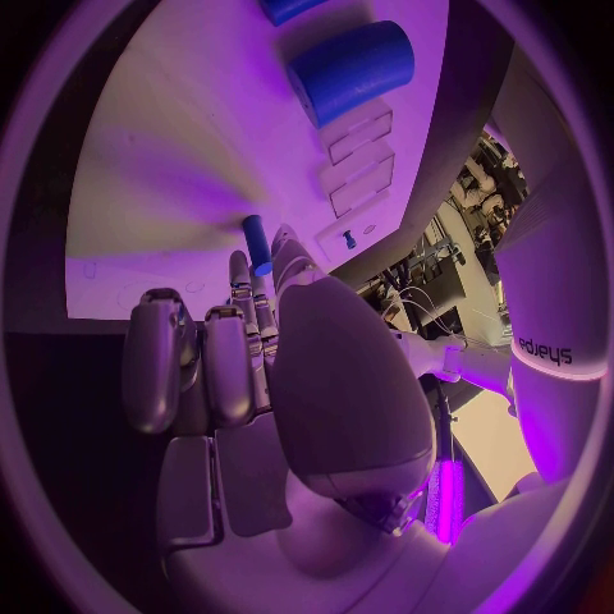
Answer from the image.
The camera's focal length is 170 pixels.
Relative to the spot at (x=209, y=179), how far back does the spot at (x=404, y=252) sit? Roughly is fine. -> about 469 mm
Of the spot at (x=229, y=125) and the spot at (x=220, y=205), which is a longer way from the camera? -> the spot at (x=220, y=205)
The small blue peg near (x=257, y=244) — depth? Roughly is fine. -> about 121 mm
